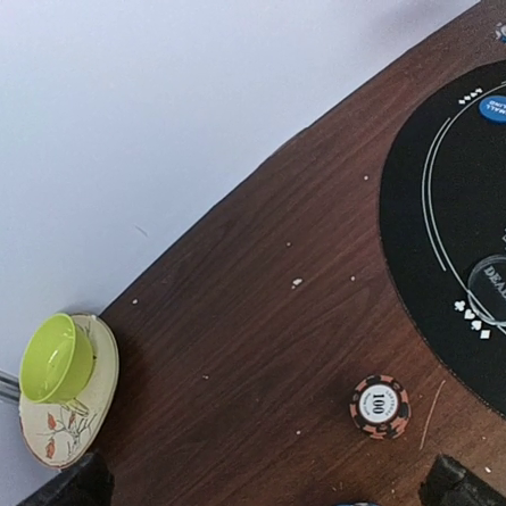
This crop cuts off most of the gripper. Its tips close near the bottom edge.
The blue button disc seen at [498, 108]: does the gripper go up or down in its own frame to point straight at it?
Move up.
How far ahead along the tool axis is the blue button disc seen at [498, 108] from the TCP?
It's 13.3 in.
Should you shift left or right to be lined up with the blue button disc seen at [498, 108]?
Right, that's it.
